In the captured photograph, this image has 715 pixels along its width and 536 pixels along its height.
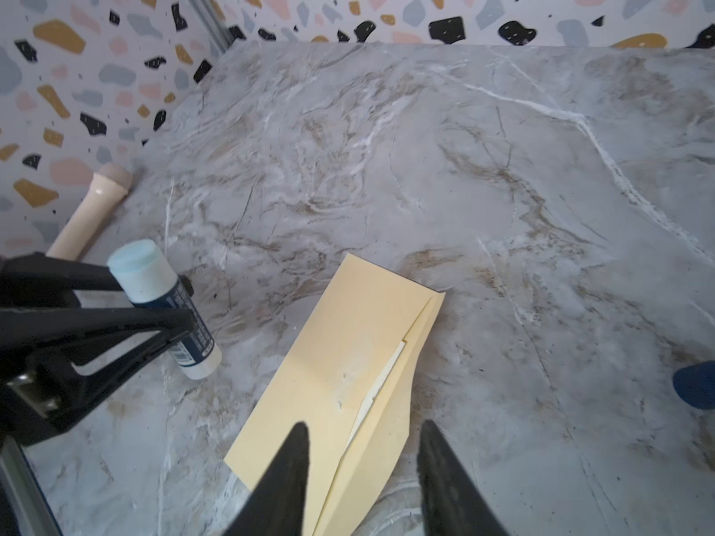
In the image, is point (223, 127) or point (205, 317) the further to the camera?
point (223, 127)

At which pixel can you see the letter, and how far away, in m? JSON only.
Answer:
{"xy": [385, 374], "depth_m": 0.266}

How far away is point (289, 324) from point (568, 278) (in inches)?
10.44

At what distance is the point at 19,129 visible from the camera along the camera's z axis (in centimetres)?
51.3

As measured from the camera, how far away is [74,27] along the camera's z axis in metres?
0.527

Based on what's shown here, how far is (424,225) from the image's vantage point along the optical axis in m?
0.320

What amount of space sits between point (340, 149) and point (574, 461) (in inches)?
15.26

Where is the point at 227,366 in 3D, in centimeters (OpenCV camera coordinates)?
(-13.6, 9.7, 32.2)

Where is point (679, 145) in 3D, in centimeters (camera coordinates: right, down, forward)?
(29.9, -10.7, 27.1)

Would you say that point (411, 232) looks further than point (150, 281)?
Yes

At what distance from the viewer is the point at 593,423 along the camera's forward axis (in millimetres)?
209

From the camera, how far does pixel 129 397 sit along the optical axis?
1.138 ft

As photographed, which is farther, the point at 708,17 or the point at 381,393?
the point at 708,17

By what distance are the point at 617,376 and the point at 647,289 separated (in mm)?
72

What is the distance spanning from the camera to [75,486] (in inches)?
12.59

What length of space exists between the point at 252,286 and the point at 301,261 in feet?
0.214

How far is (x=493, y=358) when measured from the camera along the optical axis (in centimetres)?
24.6

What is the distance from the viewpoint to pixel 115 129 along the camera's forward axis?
2.004 feet
